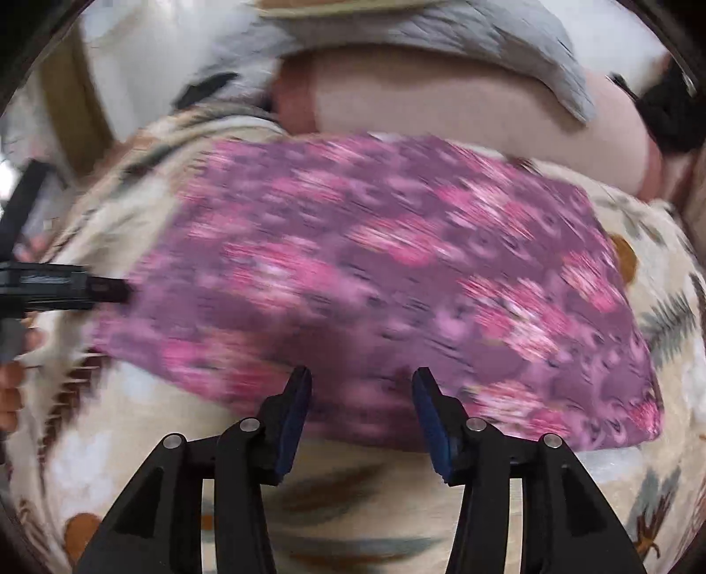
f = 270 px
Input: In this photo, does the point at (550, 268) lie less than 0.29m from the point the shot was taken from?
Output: yes
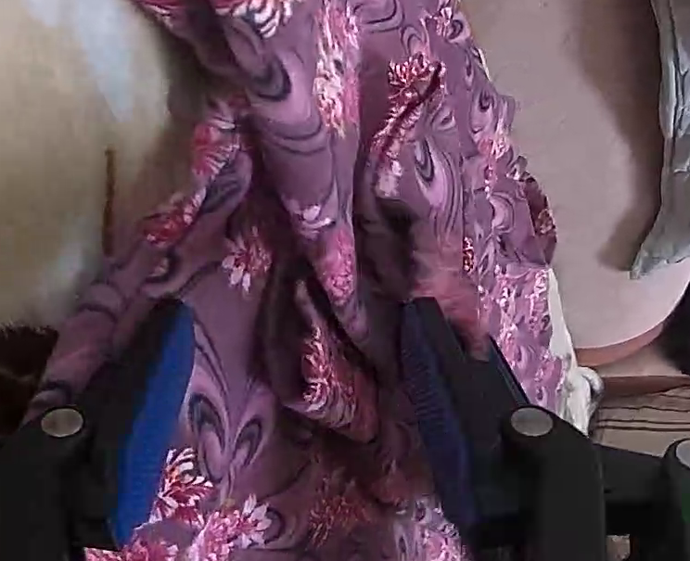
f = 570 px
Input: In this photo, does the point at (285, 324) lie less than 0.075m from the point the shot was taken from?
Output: no
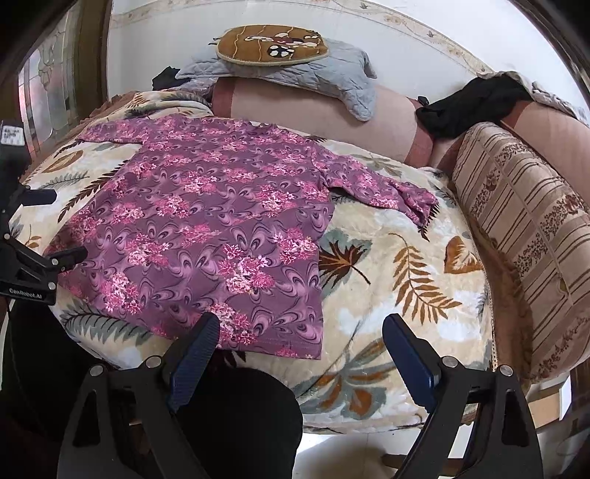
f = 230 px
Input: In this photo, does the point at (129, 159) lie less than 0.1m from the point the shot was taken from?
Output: no
